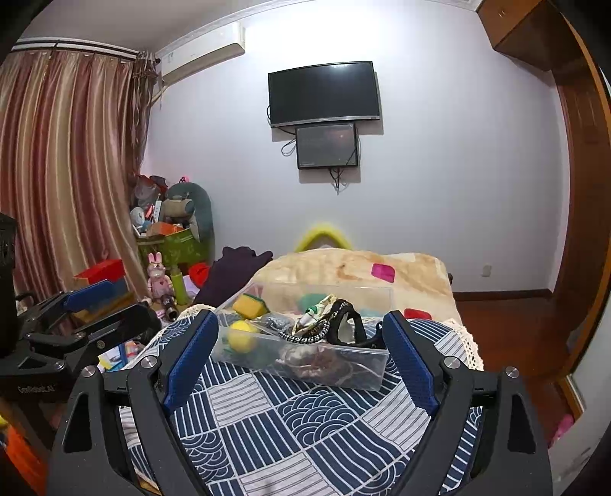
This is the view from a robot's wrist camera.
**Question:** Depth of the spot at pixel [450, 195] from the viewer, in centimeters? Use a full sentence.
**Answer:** Relative to the camera, the spot at pixel [450, 195] sits at a depth of 130.1 cm.

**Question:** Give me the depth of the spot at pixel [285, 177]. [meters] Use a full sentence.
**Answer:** The estimated depth of the spot at pixel [285, 177] from the camera is 1.573 m.

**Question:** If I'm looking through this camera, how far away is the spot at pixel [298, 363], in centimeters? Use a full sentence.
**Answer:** In camera coordinates, the spot at pixel [298, 363] has a depth of 26.6 cm.

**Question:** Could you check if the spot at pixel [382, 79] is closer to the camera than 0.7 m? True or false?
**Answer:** False

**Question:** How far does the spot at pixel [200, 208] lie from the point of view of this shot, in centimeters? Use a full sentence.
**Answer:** Relative to the camera, the spot at pixel [200, 208] sits at a depth of 168.3 cm.

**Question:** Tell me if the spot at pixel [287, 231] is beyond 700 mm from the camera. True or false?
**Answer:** True

